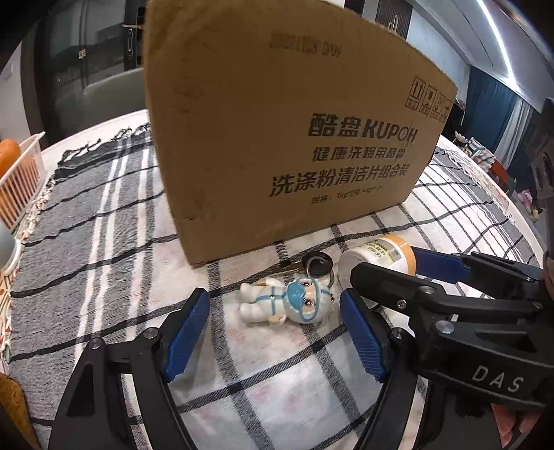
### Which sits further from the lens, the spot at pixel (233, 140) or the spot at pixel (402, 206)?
Ranking the spot at pixel (402, 206) and the spot at pixel (233, 140) by depth, the farther comes out as the spot at pixel (402, 206).

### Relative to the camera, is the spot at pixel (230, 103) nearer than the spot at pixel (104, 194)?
Yep

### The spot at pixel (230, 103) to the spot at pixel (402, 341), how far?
The distance of the spot at pixel (230, 103) from the spot at pixel (402, 341) is about 11.3cm.

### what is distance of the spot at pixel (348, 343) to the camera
The range from the camera to the spot at pixel (348, 343) is 11.3cm.

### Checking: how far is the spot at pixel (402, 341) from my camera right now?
Measured from the camera, the spot at pixel (402, 341) is 6.6cm away.

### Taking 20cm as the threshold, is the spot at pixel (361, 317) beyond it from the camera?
Nope

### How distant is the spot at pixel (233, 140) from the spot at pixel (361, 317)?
The distance from the spot at pixel (361, 317) to the spot at pixel (233, 140) is 9.3cm.

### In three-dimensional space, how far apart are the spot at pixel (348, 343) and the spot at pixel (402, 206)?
Between the spot at pixel (348, 343) and the spot at pixel (402, 206), the distance is 17.2cm.

